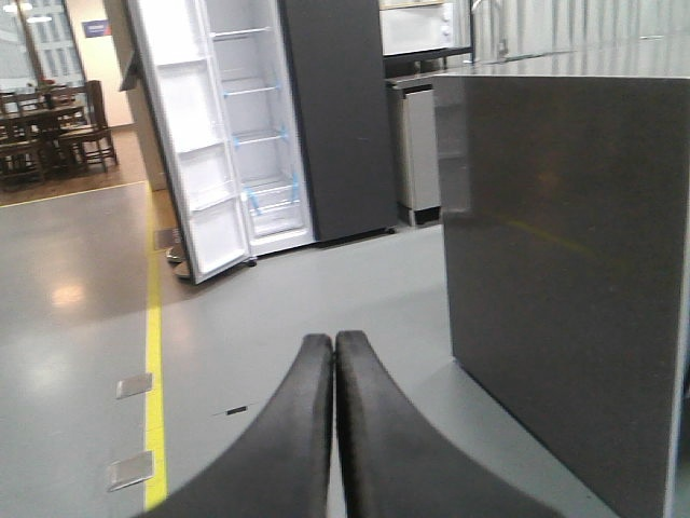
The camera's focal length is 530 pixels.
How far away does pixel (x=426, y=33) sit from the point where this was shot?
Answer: 10.6 feet
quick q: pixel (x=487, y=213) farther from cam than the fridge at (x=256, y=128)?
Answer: Nope
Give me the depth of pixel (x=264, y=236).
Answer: 9.5 feet
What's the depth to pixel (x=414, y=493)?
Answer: 0.2 feet
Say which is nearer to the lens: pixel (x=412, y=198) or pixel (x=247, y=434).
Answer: Pixel (x=247, y=434)
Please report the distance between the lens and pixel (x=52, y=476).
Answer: 4.9 feet
